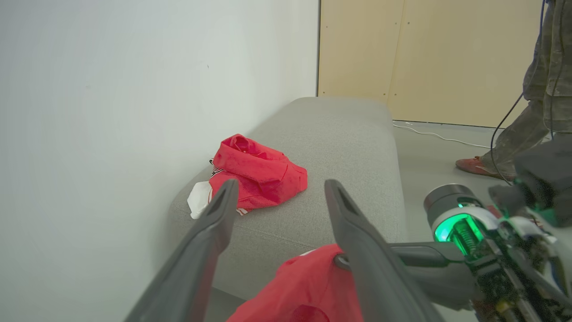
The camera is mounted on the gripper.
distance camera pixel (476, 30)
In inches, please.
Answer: 55.2
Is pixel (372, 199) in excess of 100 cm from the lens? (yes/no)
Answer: No
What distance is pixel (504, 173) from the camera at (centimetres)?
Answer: 102.1
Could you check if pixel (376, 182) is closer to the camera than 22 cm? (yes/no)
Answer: No
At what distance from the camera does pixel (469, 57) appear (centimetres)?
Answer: 148.9
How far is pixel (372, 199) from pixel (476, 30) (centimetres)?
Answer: 171.6
